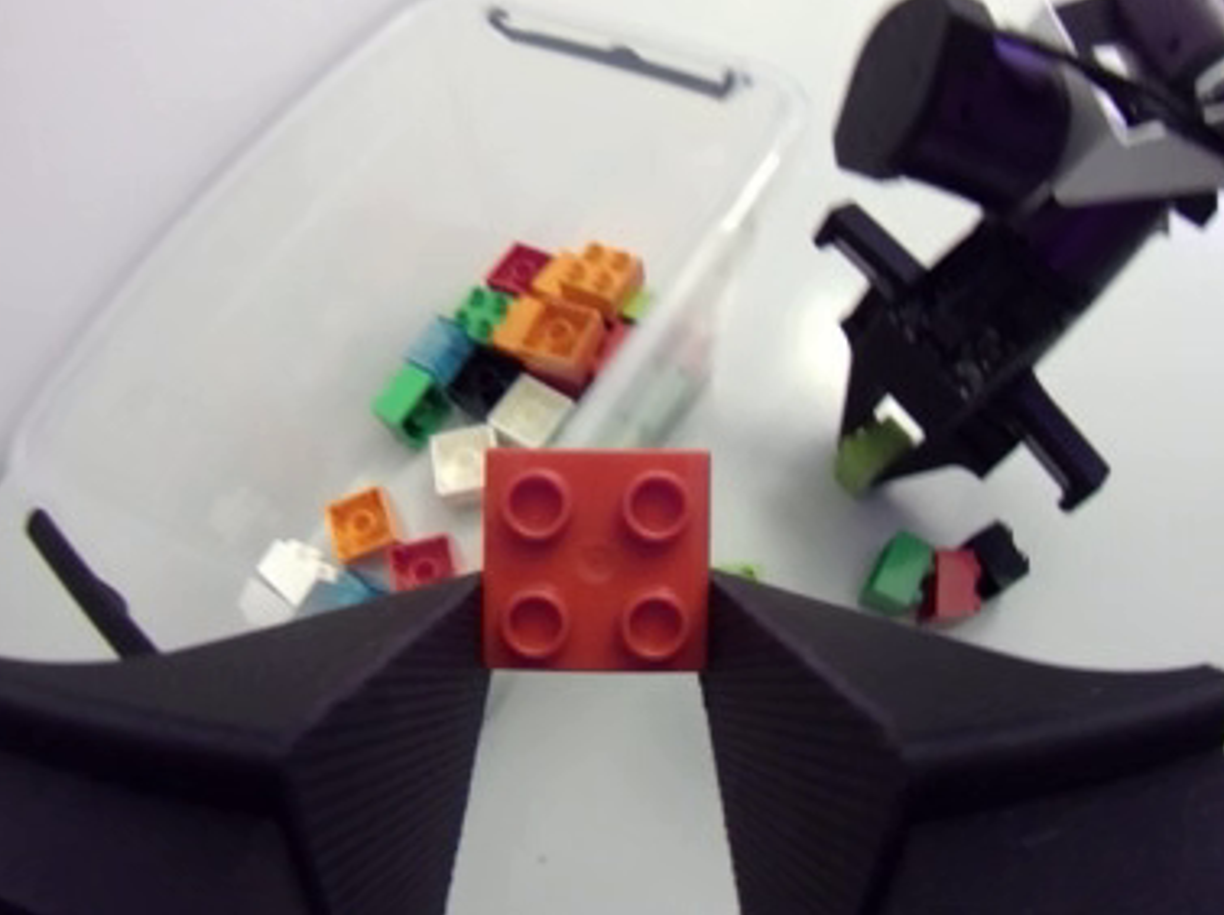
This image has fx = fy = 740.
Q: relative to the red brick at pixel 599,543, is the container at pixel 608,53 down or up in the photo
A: Up
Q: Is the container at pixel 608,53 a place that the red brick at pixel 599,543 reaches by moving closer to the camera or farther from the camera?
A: Farther
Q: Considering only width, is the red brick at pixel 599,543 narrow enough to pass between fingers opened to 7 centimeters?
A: Yep
